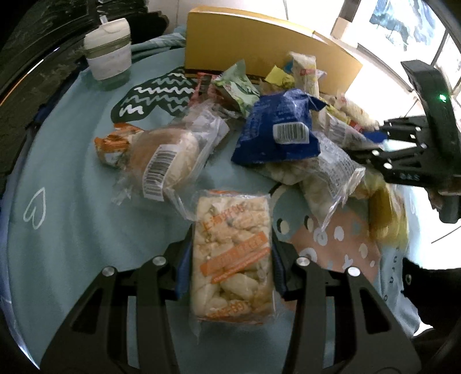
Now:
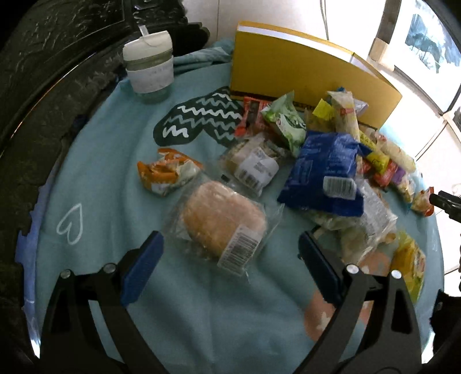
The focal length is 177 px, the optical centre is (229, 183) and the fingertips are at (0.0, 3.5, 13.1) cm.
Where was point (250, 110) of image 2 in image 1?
[202, 83]
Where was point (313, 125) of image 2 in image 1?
[267, 92]
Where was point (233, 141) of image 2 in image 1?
[185, 111]
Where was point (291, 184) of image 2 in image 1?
[242, 140]
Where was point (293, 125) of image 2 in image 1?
[245, 91]
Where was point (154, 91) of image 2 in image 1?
[113, 76]
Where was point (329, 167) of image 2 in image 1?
[278, 116]
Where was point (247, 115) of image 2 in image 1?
[199, 87]
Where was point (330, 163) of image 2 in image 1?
[279, 112]
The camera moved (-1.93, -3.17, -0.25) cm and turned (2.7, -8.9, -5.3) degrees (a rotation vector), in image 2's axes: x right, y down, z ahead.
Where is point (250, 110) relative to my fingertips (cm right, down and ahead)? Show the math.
Same point in image 1: (202, 83)
Lens distortion: too large to triangulate
Depth ~ 23.1 cm
Right of the camera ~ 2.9 cm
Down from the camera ~ -10.1 cm
Offset = (right, down, depth) - fingertips = (2.9, -10.1, 23.1) - (0.0, 3.5, 13.1) = (2.9, -13.6, 10.0) cm
Would closing now pinch that exact spot? no
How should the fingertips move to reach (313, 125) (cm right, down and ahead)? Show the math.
Same point in image 1: (267, 92)
Lens distortion: too large to triangulate
Depth ~ 22.5 cm
Right of the camera ~ 12.0 cm
Down from the camera ~ -8.4 cm
Offset = (right, down, depth) - fingertips = (12.0, -8.4, 22.5) - (0.0, 3.5, 13.1) = (12.0, -11.9, 9.4) cm
Would closing now pinch that exact spot? no
